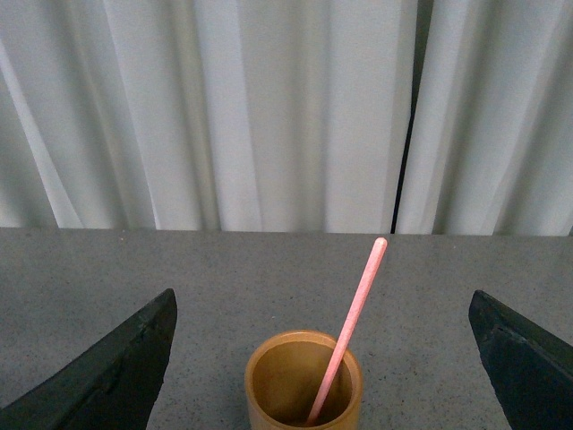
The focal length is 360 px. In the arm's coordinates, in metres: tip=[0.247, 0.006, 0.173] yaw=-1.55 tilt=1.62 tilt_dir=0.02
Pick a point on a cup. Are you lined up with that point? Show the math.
Cup: pixel (287, 366)
Spot straight below the gripper: below the image
Offset right in the image: about -0.012 m
Offset up in the image: about 0.127 m
Image right, in the arm's axes = (cos(yaw), sin(yaw)) = (cos(-1.55), sin(-1.55)) = (0.021, -1.000)
Image up, in the arm's axes = (-sin(yaw), cos(yaw)) = (1.000, 0.021)
Move = offset right * image right + offset up * image up = -0.012 * (0.021, -1.000) + 0.127 * (1.000, 0.021) = (0.127, 0.015) m
New position = tip + move = (0.247, 0.006) + (0.127, 0.015) = (0.374, 0.021) m
Length of the move = sqrt(0.127^2 + 0.015^2) = 0.128 m
Lined up (within 0.02 m)? 0.128 >= 0.02, so no
